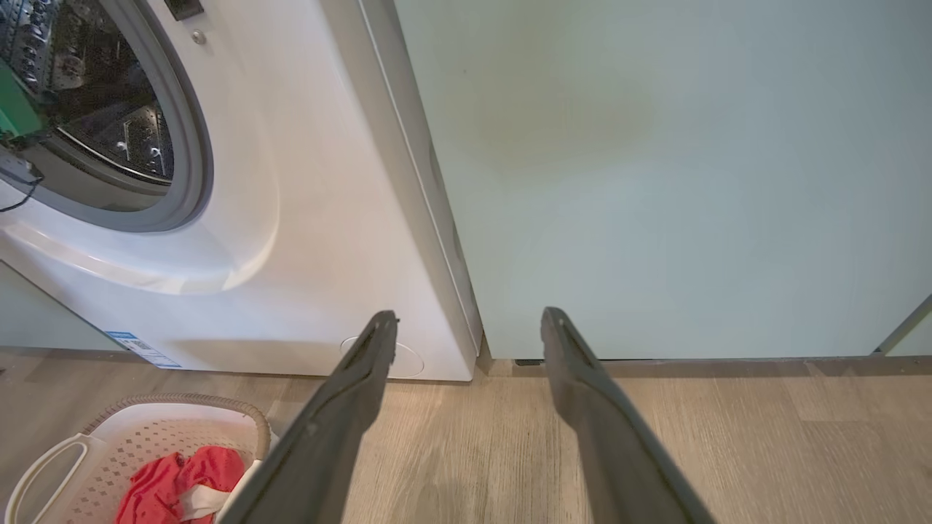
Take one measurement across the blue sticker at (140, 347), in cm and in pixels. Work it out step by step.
Physical size ≈ 12.4 cm
Opposite edges: (110, 330), (177, 369)
Size in pixels = √((177 − 110)² + (369 − 330)²) = 78 px
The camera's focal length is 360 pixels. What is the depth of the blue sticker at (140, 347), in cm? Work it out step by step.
Distance from the camera = focal length × physical size ÷ size in pixels = 360 × 12.4 ÷ 78 = 57.2 cm
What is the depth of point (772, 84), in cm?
19.1
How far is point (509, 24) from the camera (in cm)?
18.6
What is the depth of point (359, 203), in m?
0.28
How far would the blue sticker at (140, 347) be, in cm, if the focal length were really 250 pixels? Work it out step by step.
Distance from the camera = focal length × physical size ÷ size in pixels = 250 × 12.4 ÷ 78 = 39.7 cm
